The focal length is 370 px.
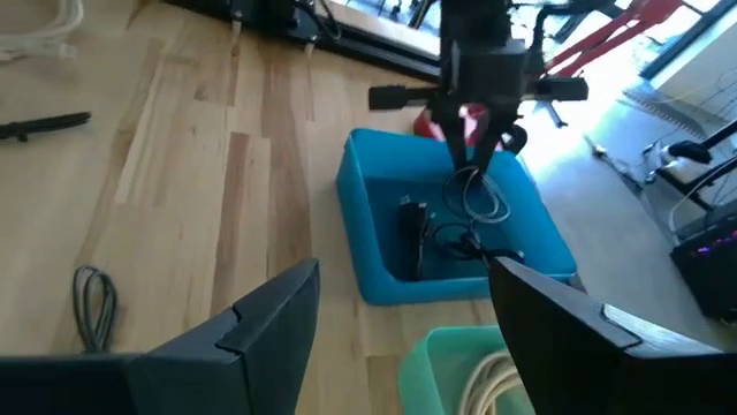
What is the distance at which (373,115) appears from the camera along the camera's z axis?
0.556 meters

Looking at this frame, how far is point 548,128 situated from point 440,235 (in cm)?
287.6

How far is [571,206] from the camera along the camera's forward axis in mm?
2368

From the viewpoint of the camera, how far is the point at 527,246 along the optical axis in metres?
0.480

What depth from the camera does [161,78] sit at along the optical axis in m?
0.429

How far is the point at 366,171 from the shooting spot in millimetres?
465

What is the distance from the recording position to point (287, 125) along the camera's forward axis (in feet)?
1.536

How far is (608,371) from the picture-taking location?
0.061 m

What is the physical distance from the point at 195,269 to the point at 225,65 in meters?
0.296

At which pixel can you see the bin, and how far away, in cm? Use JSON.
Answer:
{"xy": [484, 198], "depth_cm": 53.6}

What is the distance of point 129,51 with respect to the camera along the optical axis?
0.433 m

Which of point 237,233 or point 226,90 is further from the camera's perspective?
point 226,90

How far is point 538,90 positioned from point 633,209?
9.705 ft

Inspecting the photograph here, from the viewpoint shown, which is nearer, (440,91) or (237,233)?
(440,91)

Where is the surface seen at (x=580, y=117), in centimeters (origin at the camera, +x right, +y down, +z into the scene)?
(180.3, -80.1, 326.6)

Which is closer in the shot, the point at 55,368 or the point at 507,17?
the point at 55,368

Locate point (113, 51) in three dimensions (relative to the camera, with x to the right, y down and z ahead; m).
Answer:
(-0.302, -0.180, 0.423)

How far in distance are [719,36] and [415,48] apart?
4465 millimetres
